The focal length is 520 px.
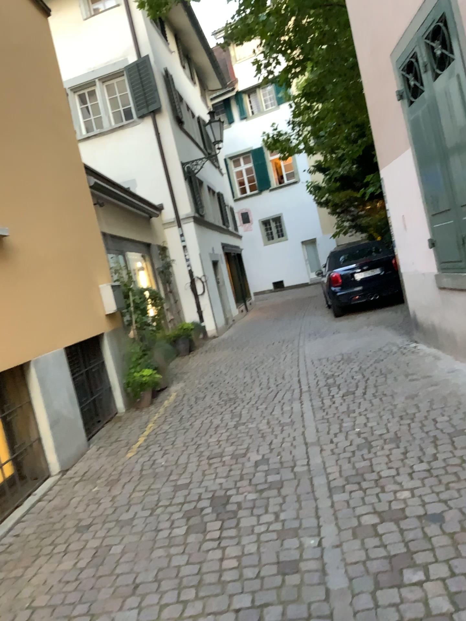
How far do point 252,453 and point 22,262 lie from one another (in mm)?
2464

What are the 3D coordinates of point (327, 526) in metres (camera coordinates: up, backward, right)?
(-1.12, -2.62, 0.48)

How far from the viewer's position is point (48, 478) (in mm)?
4316

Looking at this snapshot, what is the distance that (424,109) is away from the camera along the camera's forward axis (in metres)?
4.45

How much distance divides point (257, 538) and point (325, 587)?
0.56 metres

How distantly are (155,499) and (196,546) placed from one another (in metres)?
0.77

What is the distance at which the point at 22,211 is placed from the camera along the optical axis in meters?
4.66

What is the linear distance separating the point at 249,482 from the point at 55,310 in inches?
101

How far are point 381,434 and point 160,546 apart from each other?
172 centimetres

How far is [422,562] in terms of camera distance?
217cm

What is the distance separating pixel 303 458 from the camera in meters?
3.58

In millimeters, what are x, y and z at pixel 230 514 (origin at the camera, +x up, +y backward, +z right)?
(-1207, -2979, -7)

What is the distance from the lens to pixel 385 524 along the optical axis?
2.52 meters

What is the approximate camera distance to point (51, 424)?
4391 millimetres

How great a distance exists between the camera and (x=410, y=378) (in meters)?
4.85

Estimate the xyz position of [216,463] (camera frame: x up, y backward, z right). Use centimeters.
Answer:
(-118, -386, -12)

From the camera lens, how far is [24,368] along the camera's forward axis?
13.8 ft
